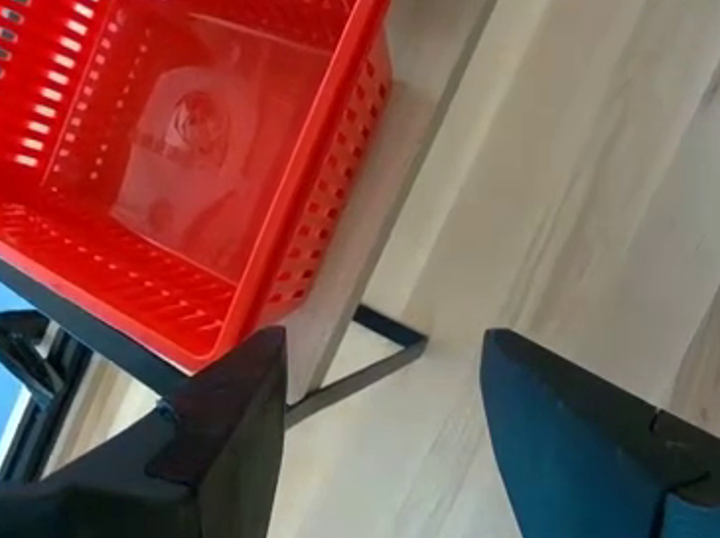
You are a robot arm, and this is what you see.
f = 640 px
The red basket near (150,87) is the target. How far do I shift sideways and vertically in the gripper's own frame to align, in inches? 3.3 inches left and 1.2 inches up
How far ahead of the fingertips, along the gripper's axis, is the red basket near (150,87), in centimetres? 15.9 centimetres
